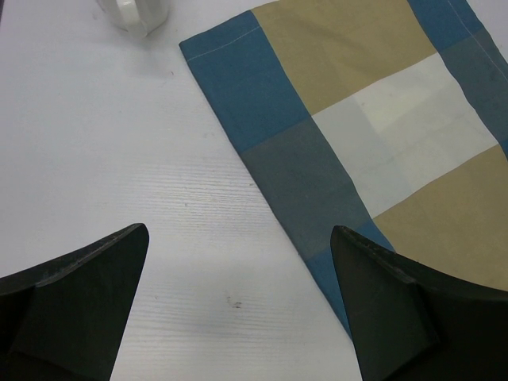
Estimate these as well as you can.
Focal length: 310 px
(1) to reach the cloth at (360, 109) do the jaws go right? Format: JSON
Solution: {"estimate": true}
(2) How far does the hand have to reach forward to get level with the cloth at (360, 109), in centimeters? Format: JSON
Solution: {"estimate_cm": 22.5}
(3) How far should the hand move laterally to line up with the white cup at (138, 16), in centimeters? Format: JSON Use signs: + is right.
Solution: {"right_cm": -11.3}
